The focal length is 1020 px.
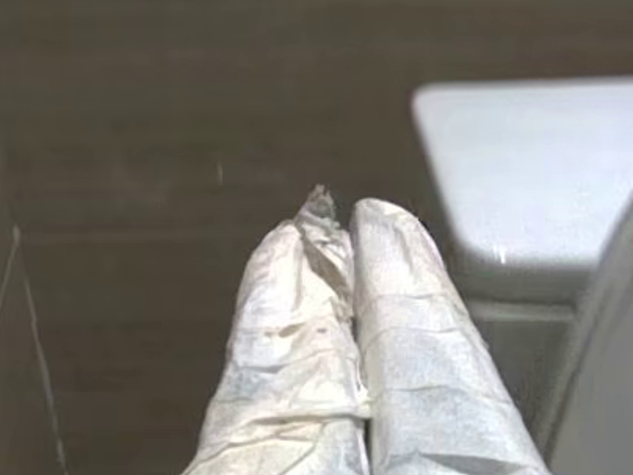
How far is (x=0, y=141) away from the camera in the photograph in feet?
2.246

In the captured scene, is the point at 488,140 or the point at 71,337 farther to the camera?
the point at 71,337

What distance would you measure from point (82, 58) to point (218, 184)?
0.440 feet

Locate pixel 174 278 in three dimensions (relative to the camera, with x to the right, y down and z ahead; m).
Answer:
(-0.109, 0.033, 0.777)

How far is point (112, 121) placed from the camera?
686 millimetres

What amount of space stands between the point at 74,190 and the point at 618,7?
388 millimetres

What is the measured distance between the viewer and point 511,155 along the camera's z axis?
55.9 centimetres

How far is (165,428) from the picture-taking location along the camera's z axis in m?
0.872

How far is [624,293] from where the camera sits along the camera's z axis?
0.433 metres

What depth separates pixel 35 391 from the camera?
799 millimetres

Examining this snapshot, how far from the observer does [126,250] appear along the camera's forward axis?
75.3 centimetres

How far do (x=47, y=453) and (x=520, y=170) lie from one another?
19.26 inches

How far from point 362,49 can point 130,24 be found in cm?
15.1

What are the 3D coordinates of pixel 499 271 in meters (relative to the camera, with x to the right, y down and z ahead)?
(0.081, 0.017, 0.467)

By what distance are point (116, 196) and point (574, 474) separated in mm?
380

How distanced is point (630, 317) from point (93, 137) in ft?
1.281

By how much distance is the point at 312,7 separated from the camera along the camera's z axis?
2.150ft

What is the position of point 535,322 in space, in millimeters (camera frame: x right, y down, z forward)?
(97, 39, 463)

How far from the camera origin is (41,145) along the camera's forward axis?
0.688 metres
